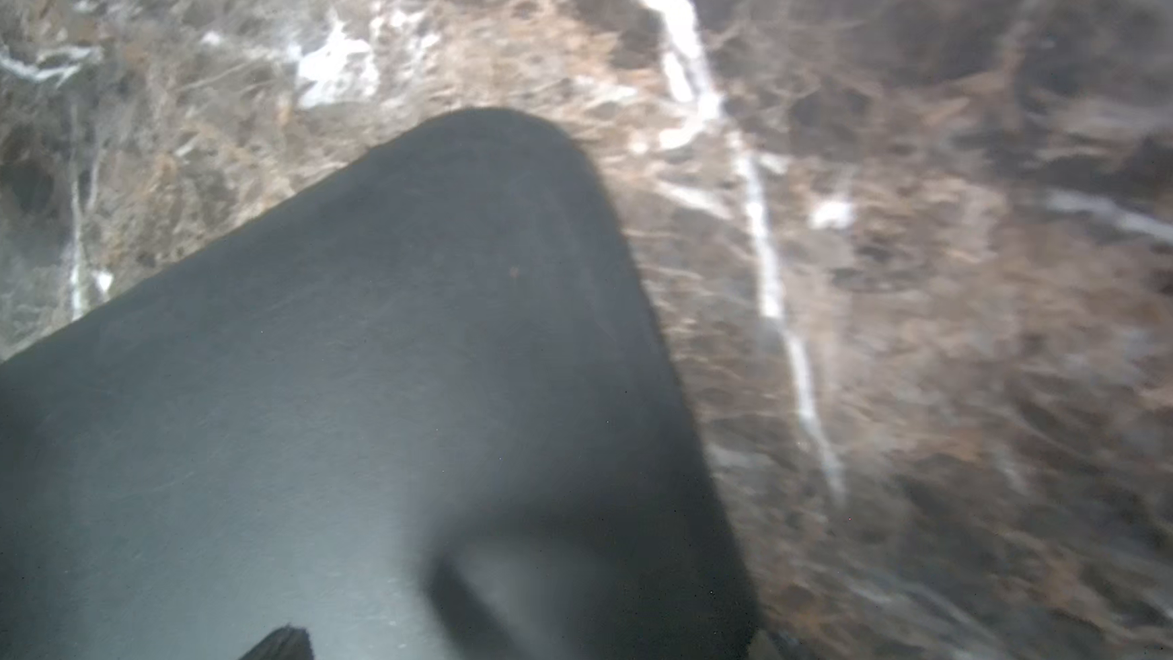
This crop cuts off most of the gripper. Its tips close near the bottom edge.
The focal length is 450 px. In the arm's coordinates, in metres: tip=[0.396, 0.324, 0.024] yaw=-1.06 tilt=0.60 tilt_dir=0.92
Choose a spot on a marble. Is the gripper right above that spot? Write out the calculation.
Marble: at (886, 157)
Spot straight below the gripper: (538, 622)
Error right in the image ≈ 0.077 m
Error up in the image ≈ 0.099 m
Image right, in the arm's axes = (cos(yaw), sin(yaw)) = (cos(-1.06), sin(-1.06)) = (0.489, -0.872)
Image up, in the arm's axes = (-sin(yaw), cos(yaw)) = (0.872, 0.489)
Move = error right × image right + error up × image up = 0.077 × (0.489, -0.872) + 0.099 × (0.872, 0.489) = (0.124, -0.019) m
Goal = tip + move = (0.396, 0.324) + (0.124, -0.019) = (0.520, 0.305) m
Distance to move = √(0.124² + (-0.019)²) = 0.125 m
Lined up (within 0.02 m)? 0.125 ≥ 0.02, so no
